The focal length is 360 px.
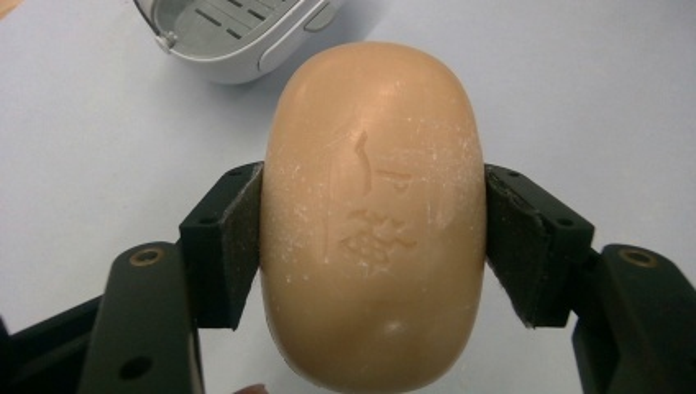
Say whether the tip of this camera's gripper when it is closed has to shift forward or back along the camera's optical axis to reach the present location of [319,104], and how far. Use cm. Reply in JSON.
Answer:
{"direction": "back", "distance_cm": 2.5}

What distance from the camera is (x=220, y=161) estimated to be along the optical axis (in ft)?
0.704

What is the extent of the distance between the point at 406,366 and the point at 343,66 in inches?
2.77

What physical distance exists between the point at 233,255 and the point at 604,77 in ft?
0.843

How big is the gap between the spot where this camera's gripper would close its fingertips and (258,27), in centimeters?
13.2

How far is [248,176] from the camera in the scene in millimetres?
89

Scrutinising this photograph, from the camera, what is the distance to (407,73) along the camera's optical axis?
0.274 feet

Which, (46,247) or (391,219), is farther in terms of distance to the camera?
(46,247)

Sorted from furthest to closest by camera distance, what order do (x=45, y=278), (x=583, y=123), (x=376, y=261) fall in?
1. (x=583, y=123)
2. (x=45, y=278)
3. (x=376, y=261)

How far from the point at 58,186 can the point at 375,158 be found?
223 mm

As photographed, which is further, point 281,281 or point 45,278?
point 45,278

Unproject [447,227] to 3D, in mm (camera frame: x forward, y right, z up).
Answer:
(78, 22, -7)

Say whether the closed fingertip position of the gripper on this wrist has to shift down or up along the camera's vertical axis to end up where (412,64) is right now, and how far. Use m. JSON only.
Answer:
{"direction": "up", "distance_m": 0.027}

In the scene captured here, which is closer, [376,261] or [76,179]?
[376,261]

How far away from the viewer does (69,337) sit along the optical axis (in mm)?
64

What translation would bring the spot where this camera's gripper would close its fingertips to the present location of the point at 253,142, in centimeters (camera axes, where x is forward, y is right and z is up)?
(11.0, -6.2, 2.9)

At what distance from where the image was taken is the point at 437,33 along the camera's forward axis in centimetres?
23.2

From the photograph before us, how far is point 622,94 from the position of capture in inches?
8.81

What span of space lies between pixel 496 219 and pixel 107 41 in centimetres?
26.5

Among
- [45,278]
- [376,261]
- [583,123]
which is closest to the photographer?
[376,261]

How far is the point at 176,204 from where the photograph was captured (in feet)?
0.686

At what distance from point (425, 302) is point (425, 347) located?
11 mm

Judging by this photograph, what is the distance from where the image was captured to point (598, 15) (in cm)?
23.5

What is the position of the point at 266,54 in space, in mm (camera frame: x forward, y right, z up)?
(196, -45, 79)

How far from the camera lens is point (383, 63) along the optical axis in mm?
84

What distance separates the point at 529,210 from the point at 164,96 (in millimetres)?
224

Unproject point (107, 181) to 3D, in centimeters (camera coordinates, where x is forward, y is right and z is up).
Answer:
(21.2, -14.4, 1.0)
